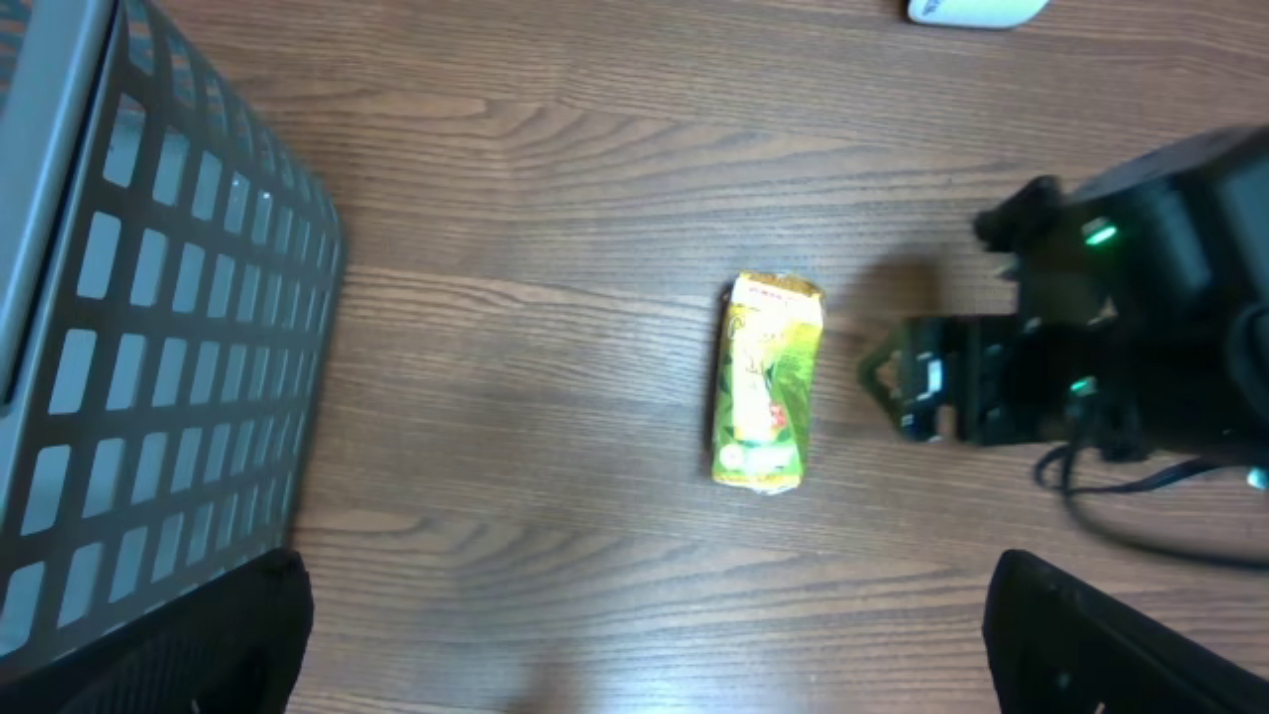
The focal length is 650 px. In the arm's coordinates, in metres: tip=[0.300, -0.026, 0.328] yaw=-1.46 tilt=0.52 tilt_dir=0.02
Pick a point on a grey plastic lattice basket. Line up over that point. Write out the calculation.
Grey plastic lattice basket: pixel (173, 237)
Spot straight below the gripper: (607, 440)
Offset right in the picture ≈ -0.159 m
Offset up in the picture ≈ 0.084 m
Picture right, in the arm's axes = (cos(yaw), sin(yaw)) = (cos(-1.46), sin(-1.46)) = (0.111, -0.994)
Picture up, in the arm's axes = (-sin(yaw), cos(yaw)) = (0.994, 0.111)
Move = offset right * picture right + offset up * picture up = -0.159 * (0.111, -0.994) + 0.084 * (0.994, 0.111) = (0.066, 0.167) m
New position = tip + move = (0.300, -0.026) + (0.066, 0.167) = (0.366, 0.141) m
Length of the move = sqrt(0.066^2 + 0.167^2) = 0.180 m
Lined up before the move (within 0.02 m)? 0.180 >= 0.02, so no
